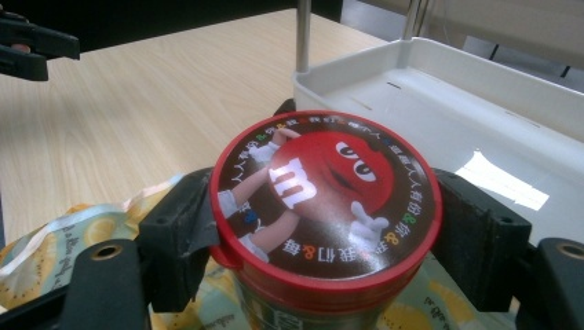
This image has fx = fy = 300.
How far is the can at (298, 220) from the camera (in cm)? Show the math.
Physical size ~ 5.6 cm
Edges: (216, 220), (440, 220)
Size in pixels = 440 - 216 = 224 px
Depth = focal length * physical size / size in pixels = 300 * 5.6 / 224 = 7.5 cm
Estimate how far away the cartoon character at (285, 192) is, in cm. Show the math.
Physical size ~ 4.7 cm
Edges: (219, 199), (392, 183)
Size in pixels = sqrt((392 - 219)**2 + (199 - 183)**2) = 174 px
Depth = focal length * physical size / size in pixels = 300 * 4.7 / 174 = 8.1 cm
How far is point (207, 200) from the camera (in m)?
0.081
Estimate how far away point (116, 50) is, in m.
0.521
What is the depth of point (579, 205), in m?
0.240
